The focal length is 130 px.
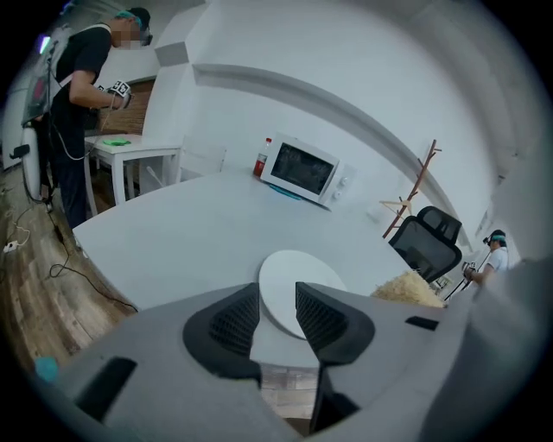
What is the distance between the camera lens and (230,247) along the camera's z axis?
7.69 inches

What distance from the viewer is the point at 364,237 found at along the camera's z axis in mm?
515

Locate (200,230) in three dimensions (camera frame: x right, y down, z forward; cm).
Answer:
(-12.6, 1.7, 19.8)

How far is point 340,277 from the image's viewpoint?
22.8cm

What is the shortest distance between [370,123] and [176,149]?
1.492 metres

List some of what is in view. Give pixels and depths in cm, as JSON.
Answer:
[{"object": "plate", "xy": [289, 274], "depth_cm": 18.3}]

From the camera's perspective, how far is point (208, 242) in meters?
0.185

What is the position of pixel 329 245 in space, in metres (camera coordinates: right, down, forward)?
(0.140, 0.066, 0.328)

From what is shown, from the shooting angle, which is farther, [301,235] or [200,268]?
[301,235]

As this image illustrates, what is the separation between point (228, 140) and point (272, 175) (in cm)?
67.4

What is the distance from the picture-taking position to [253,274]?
169 millimetres

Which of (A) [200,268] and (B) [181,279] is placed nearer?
(B) [181,279]

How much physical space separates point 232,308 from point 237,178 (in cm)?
56.0

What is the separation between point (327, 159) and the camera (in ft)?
1.791

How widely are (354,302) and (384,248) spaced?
0.650 m

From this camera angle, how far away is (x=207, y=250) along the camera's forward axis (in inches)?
6.73

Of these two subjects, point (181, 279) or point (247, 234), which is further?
point (247, 234)

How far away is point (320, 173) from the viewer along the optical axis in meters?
0.580
